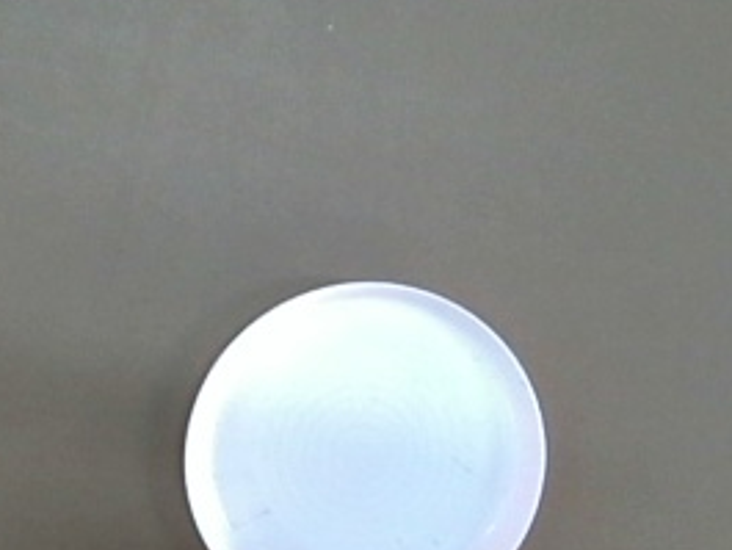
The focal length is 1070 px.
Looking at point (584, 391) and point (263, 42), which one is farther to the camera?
point (584, 391)

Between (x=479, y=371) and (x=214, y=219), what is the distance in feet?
0.522

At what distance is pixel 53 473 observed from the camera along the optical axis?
21.70 inches

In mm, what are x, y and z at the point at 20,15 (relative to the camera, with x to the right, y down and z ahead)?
(-177, -133, 537)

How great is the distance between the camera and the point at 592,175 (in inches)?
23.13

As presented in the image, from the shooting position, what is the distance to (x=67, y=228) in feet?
1.791

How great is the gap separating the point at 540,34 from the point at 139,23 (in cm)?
20.5

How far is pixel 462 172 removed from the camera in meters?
0.576

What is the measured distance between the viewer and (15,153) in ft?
1.772

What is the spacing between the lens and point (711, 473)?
60.7 centimetres

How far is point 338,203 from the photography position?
0.567m

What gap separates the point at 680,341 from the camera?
1.968ft

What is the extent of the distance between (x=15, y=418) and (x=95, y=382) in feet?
0.156

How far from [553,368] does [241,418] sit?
0.554 feet

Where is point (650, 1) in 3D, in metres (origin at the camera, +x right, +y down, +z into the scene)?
(0.142, -0.138, 0.588)

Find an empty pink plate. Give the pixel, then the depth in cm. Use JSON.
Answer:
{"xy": [366, 462], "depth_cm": 56.7}

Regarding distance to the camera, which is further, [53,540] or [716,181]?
[716,181]
